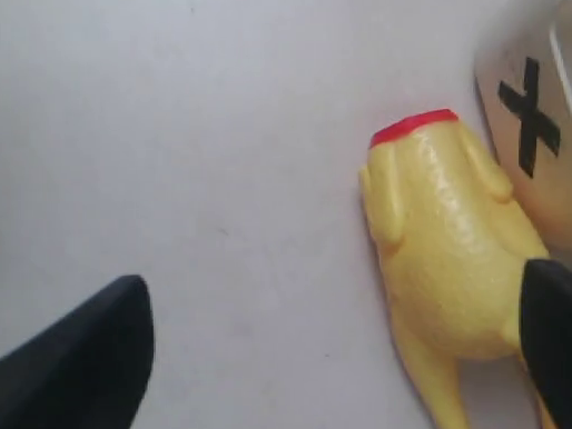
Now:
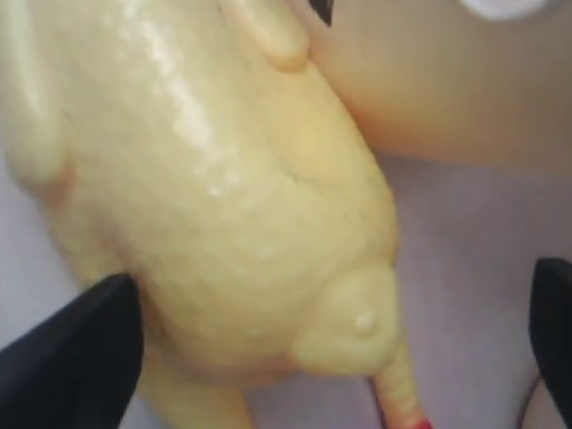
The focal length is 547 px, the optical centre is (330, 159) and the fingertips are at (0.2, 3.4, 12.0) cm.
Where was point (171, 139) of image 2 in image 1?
[453, 228]
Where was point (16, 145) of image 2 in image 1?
[384, 225]
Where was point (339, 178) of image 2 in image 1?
[529, 253]
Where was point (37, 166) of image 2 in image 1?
[392, 234]
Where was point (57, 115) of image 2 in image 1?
[404, 214]
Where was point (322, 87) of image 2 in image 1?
[518, 211]
